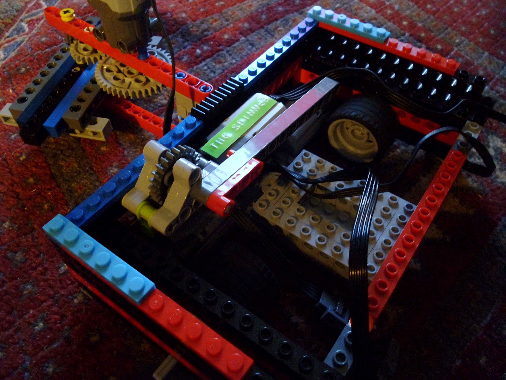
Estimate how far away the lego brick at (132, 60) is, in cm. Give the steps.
Opposite edges: (44, 12), (208, 95)
Real size ≈ 9.9 cm
Size in pixels = sqrt((208 - 44)^2 + (95 - 12)^2) = 184 px
Focal length ≈ 410 px
Distance = focal length * real size / size in pixels = 410 * 9.9 / 184 = 22.1 cm
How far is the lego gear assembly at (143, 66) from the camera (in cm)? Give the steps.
Opposite edges: (44, 13), (207, 95)
Real size ≈ 9.8 cm
Size in pixels = sqrt((207 - 44)^2 + (95 - 13)^2) = 182 px
Distance = focal length * real size / size in pixels = 410 * 9.8 / 182 = 22.1 cm
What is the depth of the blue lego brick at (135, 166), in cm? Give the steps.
Opposite edges: (73, 223), (200, 119)
Real size ≈ 6.8 cm
Size in pixels = sqrt((200 - 73)^2 + (223 - 119)^2) = 164 px
Distance = focal length * real size / size in pixels = 410 * 6.8 / 164 = 17.0 cm
